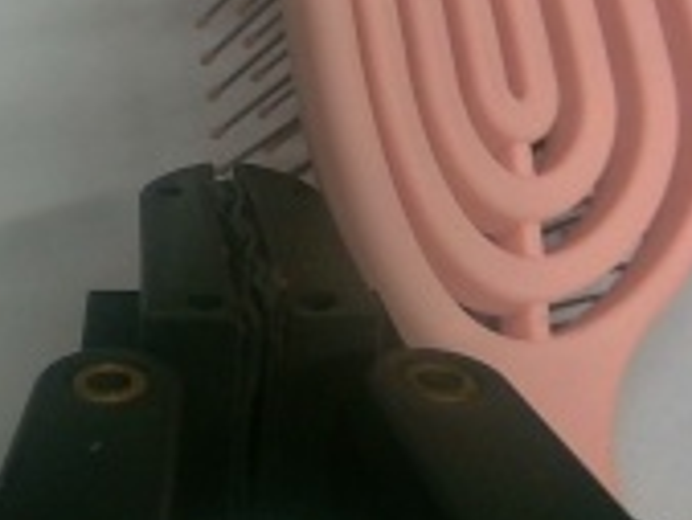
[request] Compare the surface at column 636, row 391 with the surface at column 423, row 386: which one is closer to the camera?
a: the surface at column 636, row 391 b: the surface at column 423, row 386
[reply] b
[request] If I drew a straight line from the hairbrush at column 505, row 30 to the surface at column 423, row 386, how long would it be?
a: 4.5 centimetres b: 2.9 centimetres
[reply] a
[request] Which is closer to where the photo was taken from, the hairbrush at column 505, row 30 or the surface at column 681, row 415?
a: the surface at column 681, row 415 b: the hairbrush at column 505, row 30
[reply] b
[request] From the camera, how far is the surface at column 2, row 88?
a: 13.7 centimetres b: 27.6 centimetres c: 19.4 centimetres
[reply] a
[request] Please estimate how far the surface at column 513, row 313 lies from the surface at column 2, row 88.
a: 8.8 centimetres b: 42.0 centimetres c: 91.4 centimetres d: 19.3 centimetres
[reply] a
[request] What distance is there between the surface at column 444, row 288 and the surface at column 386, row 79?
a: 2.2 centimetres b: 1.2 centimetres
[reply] a
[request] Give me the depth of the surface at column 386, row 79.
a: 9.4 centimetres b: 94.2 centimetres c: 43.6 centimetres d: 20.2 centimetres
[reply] a
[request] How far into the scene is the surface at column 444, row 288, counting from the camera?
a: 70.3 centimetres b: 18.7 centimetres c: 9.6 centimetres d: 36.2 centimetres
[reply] c
